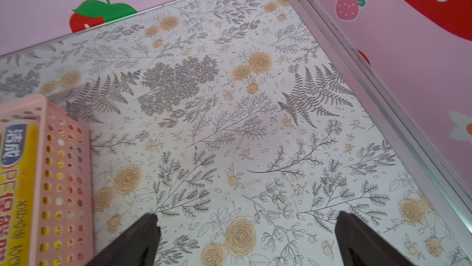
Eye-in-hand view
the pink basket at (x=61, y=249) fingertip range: 258 mm.
